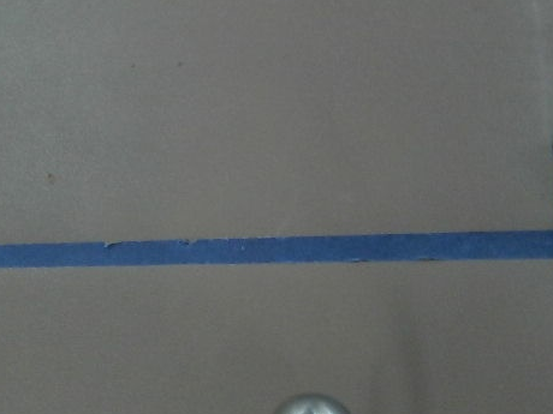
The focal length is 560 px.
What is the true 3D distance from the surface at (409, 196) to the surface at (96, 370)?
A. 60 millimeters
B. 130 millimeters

B

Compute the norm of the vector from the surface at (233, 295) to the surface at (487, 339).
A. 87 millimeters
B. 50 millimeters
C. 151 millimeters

A

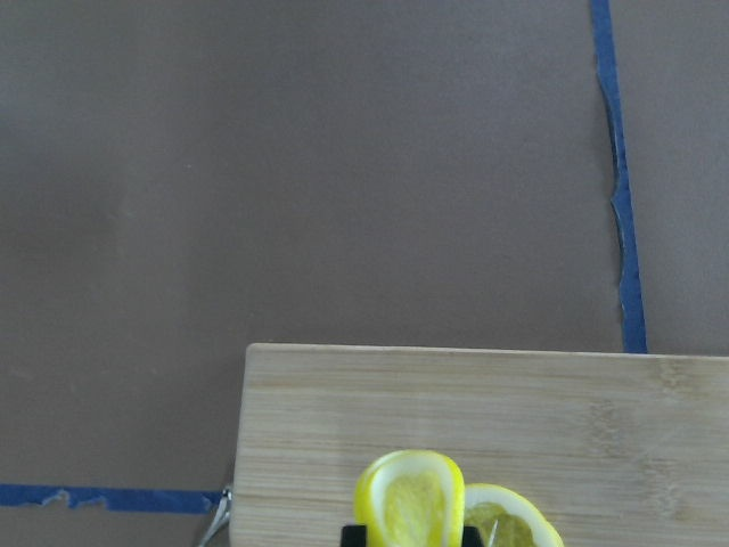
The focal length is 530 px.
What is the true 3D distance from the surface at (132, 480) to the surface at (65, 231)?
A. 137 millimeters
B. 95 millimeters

A

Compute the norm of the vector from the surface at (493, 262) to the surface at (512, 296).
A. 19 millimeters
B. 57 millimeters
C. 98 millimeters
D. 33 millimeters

A

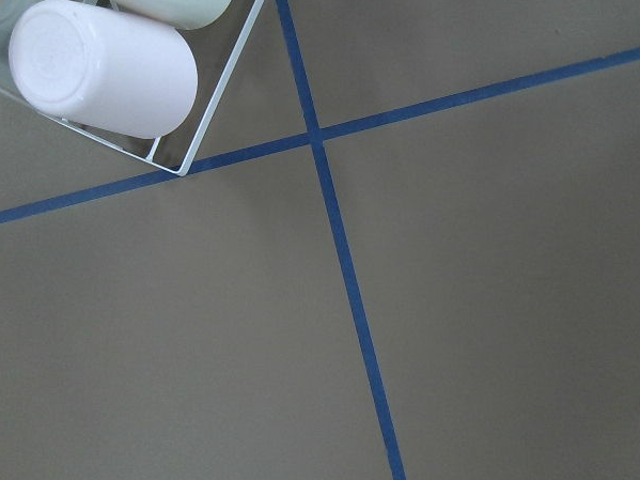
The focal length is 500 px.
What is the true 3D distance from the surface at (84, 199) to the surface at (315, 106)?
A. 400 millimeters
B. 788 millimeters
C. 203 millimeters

C

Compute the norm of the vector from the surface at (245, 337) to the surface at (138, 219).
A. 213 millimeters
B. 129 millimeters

B

